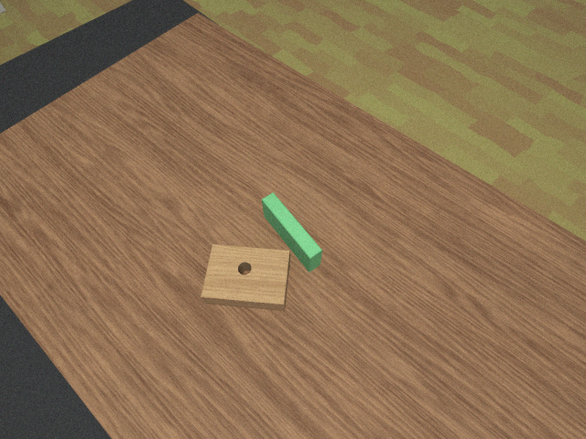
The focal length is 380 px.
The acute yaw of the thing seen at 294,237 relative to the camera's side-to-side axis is 54°.
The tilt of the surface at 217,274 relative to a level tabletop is 0°.
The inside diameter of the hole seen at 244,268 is 1 centimeter.
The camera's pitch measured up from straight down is 29°.
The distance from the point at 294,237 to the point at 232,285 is 6 centimeters.
